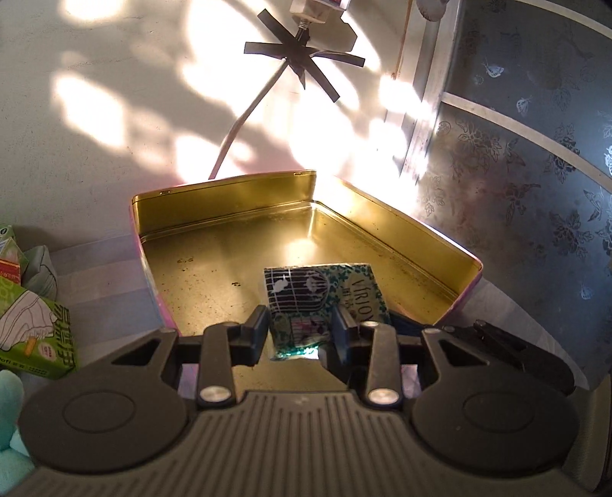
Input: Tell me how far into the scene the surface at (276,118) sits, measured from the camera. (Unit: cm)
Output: 40.3 cm.
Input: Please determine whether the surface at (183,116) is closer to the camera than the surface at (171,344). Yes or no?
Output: No.
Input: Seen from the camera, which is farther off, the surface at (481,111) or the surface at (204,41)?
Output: The surface at (481,111).
